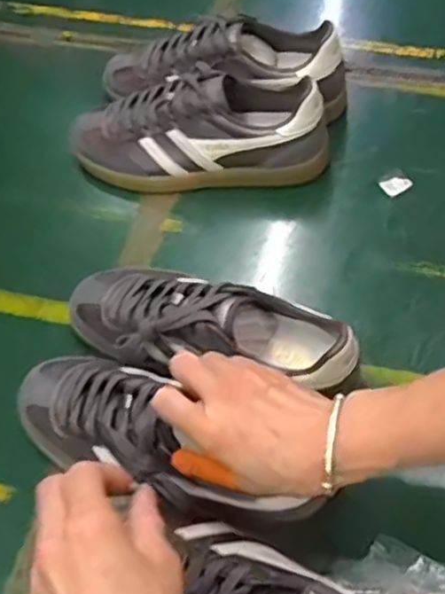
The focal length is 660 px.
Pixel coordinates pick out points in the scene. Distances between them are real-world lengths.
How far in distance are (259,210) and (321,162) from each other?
0.080 m

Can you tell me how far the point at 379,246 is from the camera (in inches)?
24.33

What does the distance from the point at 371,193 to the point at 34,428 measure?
379 millimetres

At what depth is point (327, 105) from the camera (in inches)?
25.66

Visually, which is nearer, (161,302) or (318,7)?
(161,302)

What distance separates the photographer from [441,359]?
547 millimetres

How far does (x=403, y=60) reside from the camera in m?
0.732

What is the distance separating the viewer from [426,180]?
649mm

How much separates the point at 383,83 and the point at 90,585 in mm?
598

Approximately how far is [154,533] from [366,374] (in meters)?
0.261

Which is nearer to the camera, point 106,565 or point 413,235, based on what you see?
point 106,565

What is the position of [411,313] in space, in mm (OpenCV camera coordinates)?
(166, 14, 571)

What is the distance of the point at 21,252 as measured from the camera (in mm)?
1037

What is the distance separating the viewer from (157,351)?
1.777ft

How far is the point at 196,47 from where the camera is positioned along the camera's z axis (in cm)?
65.7

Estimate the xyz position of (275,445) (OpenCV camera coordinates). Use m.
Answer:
(0.032, 0.089, 0.393)

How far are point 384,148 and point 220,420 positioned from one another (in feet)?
1.247

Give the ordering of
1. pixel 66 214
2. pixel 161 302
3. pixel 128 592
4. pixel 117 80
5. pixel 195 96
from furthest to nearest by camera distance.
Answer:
pixel 66 214 → pixel 117 80 → pixel 195 96 → pixel 161 302 → pixel 128 592

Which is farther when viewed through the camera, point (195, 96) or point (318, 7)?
point (318, 7)

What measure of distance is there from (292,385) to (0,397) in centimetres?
76.6

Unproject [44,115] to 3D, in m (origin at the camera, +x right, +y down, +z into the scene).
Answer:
(-0.238, -0.243, 0.907)

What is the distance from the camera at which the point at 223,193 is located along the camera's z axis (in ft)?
2.211

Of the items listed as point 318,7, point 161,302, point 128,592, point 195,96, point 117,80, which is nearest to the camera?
point 128,592
